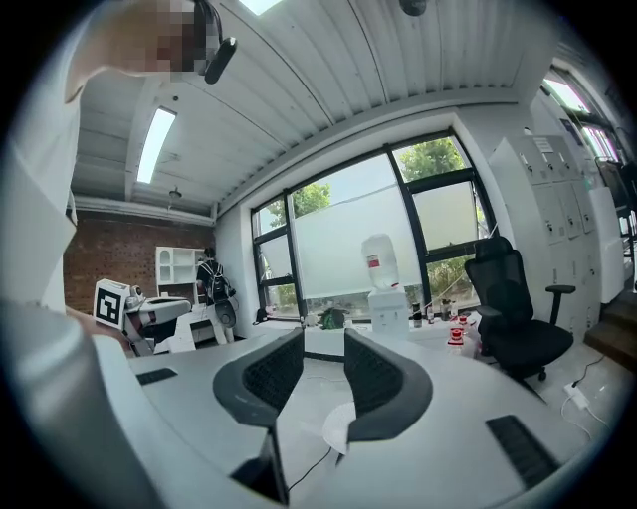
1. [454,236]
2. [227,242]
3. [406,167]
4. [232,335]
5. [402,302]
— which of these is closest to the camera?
[402,302]

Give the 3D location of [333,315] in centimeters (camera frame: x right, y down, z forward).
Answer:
(15.9, 76.1, 181.5)

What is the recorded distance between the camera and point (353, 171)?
1978mm

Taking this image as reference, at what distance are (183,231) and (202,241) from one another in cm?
46.9

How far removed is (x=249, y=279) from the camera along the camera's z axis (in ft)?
8.364

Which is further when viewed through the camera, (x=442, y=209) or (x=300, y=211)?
(x=300, y=211)

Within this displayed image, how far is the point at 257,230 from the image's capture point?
2840mm

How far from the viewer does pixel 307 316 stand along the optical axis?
6.358 feet

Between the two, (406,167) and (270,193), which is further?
(270,193)

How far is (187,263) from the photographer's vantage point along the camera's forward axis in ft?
7.407

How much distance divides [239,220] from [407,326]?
10.023ft

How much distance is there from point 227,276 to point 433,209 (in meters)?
3.612

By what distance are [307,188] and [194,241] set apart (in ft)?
8.589

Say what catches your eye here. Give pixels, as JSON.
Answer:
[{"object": "cushion", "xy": [340, 423]}]

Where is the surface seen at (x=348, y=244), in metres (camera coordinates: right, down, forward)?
(0.371, -0.153, 1.997)

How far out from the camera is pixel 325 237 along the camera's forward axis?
2161 millimetres

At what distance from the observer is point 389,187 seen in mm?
1739

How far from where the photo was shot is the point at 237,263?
2.601 m
